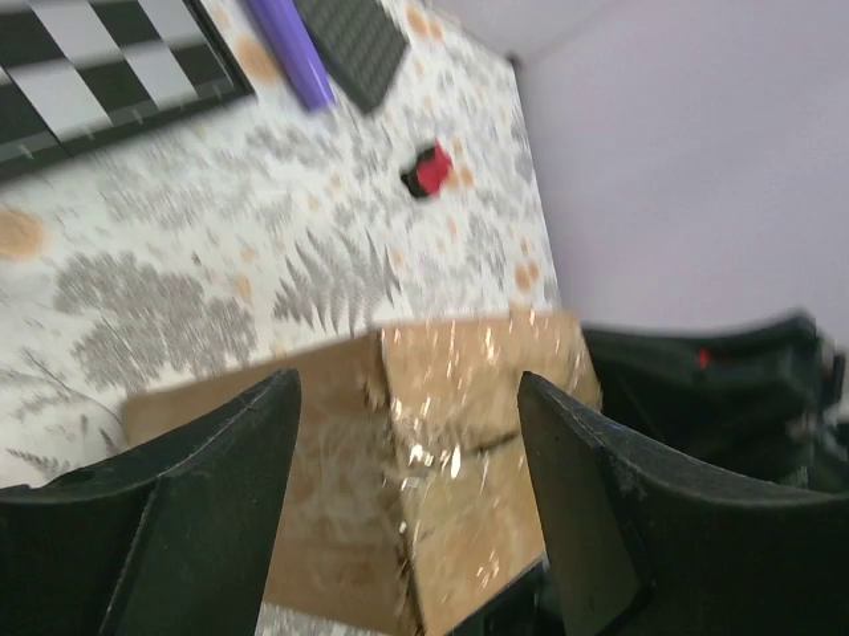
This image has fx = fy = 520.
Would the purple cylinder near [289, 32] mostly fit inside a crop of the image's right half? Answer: no
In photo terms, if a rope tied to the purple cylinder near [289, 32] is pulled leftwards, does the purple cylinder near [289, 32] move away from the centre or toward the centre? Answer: away from the centre
